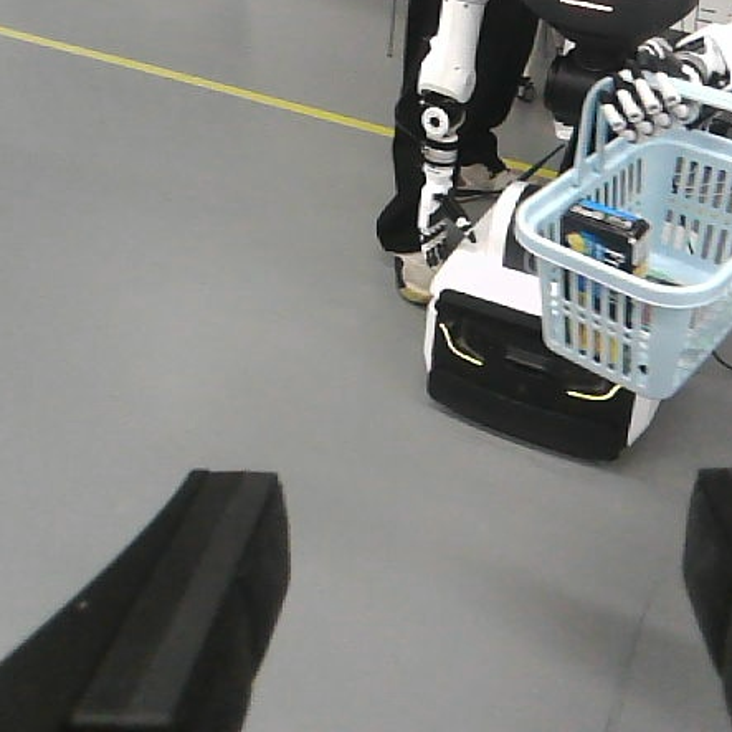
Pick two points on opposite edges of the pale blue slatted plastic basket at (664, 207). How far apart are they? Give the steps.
Physical size: about 34.5 cm
Edges: (574, 362), (731, 93)
Size in pixels = sqrt((731 - 574)^2 + (362 - 93)^2) = 311 px
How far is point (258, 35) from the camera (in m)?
3.321
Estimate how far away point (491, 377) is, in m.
1.521
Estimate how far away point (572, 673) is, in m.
1.211
